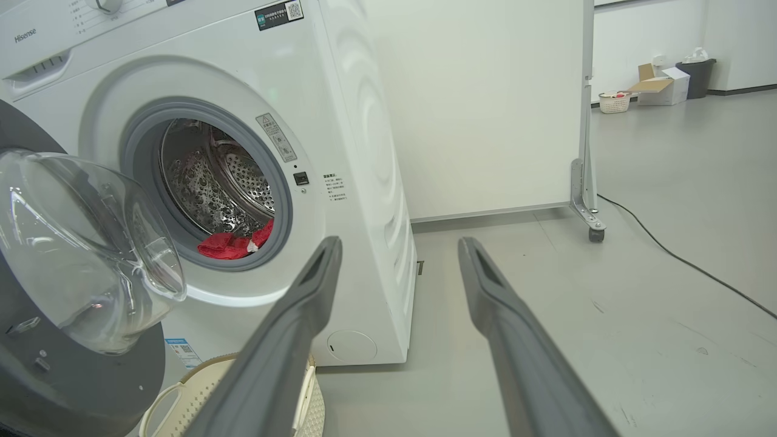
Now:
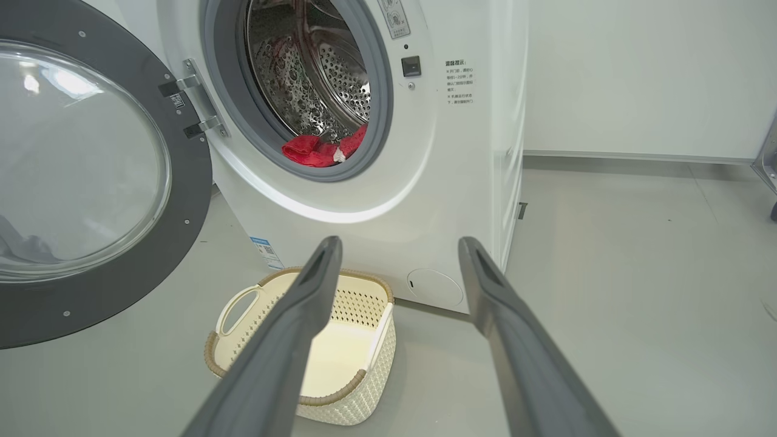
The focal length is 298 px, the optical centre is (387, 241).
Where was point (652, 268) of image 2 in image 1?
[518, 294]
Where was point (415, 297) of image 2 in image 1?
[336, 360]
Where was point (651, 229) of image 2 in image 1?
[514, 265]
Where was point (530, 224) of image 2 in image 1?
[429, 278]
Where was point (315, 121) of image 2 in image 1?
[227, 218]
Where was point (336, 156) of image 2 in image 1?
[249, 248]
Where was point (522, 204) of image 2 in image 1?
[420, 262]
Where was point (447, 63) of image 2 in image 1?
[324, 176]
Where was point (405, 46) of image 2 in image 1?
[295, 166]
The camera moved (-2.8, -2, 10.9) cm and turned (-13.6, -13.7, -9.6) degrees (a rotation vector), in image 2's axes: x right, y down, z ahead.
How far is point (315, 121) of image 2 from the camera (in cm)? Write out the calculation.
Same point in image 1: (227, 218)
Lens distortion: small
Corrected for the turn = (227, 218) rotated by (13.6, 13.7, 9.6) degrees = (315, 129)
Shift in y = 129 - 121 = 8 px, too small to triangulate
Estimated depth ~ 59.5 cm
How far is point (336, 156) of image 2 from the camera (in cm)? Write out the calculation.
Same point in image 1: (249, 248)
Lens distortion: small
Corrected for the turn = (249, 248) rotated by (13.6, 13.7, 9.6) degrees = (332, 162)
Shift in y = 162 - 156 = 6 px, too small to triangulate
Estimated depth ~ 51.5 cm
